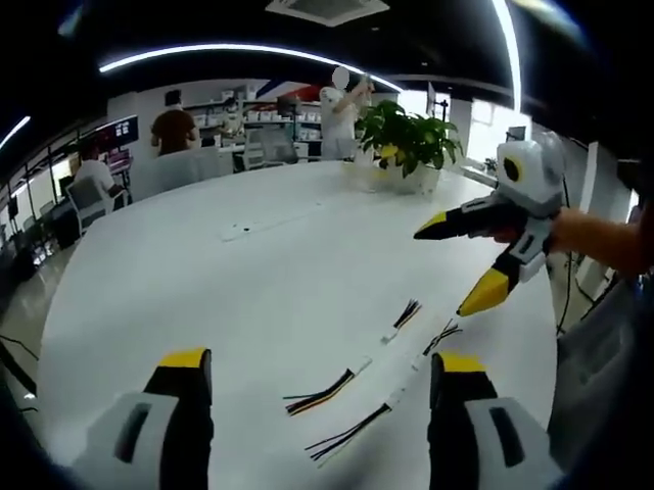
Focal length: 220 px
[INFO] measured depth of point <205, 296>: 0.25 metres
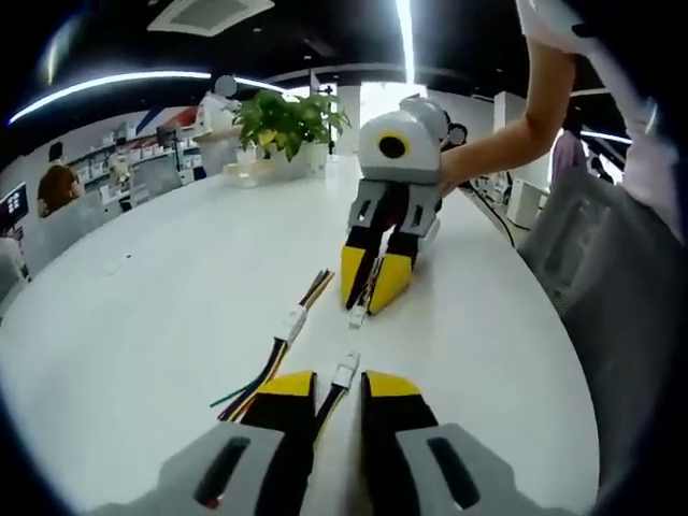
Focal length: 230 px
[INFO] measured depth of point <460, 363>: 0.13 metres
